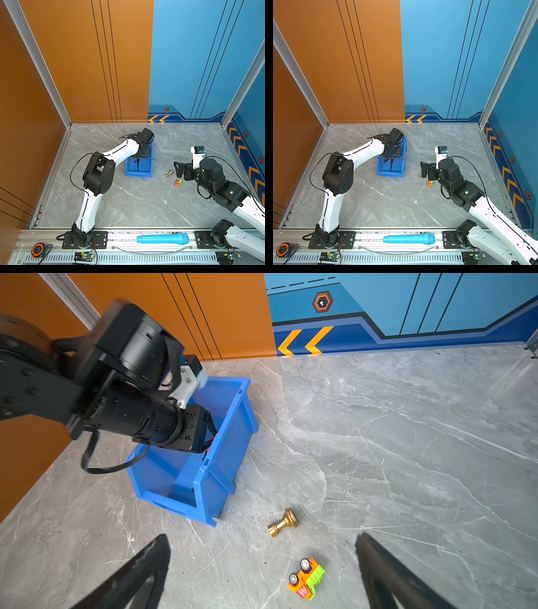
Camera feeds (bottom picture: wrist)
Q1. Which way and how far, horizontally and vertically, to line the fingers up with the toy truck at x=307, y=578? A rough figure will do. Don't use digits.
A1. Two inches right / seven inches down.

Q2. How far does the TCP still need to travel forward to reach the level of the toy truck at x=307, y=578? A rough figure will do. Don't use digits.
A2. Three inches.

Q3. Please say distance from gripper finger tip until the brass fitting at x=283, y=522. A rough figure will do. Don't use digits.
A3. Nine inches.

